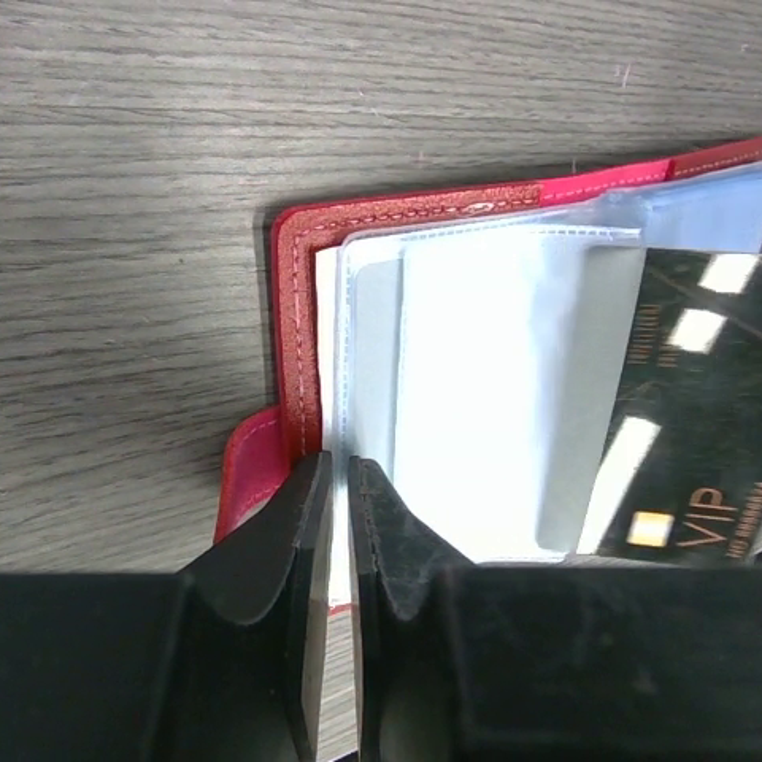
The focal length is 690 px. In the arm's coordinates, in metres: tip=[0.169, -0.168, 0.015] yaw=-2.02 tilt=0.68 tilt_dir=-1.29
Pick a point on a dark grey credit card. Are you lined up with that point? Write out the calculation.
Dark grey credit card: pixel (723, 405)
Where the gripper would land if lowered straight down: (318, 454)
Offset right in the image ≈ 0.079 m
Offset up in the image ≈ 0.011 m
Image right, in the arm's axes = (cos(yaw), sin(yaw)) = (cos(-2.02), sin(-2.02)) = (-0.434, -0.901)
Image up, in the arm's axes = (-sin(yaw), cos(yaw)) = (0.901, -0.434)
Move = offset right × image right + offset up × image up = 0.079 × (-0.434, -0.901) + 0.011 × (0.901, -0.434) = (-0.024, -0.076) m
New position = tip + move = (0.169, -0.168) + (-0.024, -0.076) = (0.145, -0.244) m
Length of the move = √((-0.024)² + (-0.076)²) = 0.080 m
Lined up (within 0.02 m)? 0.080 ≥ 0.02, so no
